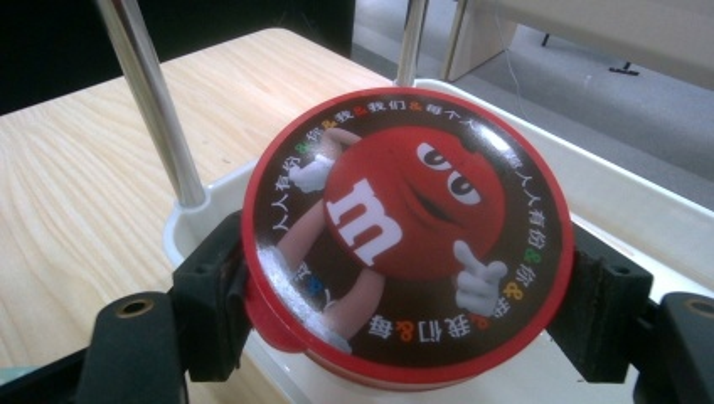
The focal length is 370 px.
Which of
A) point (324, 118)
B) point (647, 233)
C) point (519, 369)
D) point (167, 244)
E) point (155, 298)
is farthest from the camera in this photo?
point (647, 233)

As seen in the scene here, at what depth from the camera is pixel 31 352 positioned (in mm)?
201

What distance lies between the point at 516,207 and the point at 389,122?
34mm

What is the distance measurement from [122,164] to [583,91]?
1.725 m

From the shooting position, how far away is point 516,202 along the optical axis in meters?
0.076

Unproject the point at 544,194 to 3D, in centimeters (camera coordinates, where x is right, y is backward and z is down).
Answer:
(4.0, -7.7, -0.2)

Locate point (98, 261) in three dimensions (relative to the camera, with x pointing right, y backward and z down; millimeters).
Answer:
(-168, -237, 39)

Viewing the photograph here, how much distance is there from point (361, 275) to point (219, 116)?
314 millimetres

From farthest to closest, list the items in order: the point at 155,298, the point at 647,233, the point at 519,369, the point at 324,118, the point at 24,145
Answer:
the point at 24,145, the point at 647,233, the point at 519,369, the point at 324,118, the point at 155,298

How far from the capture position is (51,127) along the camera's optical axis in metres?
0.322

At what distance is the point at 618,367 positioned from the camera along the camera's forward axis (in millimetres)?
72

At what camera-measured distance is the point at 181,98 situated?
35.7 centimetres

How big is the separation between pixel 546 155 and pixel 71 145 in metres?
0.372

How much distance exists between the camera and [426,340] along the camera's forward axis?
0.207 ft

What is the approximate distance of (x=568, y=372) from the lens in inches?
7.19

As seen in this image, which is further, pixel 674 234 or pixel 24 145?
pixel 24 145

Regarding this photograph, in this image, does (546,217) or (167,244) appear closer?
(546,217)

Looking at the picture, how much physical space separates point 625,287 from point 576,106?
1.660 m

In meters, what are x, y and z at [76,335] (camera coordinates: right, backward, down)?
(-0.159, -0.207, 0.076)

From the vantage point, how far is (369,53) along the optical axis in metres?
1.624

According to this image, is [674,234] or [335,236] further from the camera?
[674,234]

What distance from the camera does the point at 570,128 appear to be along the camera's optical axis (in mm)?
1363
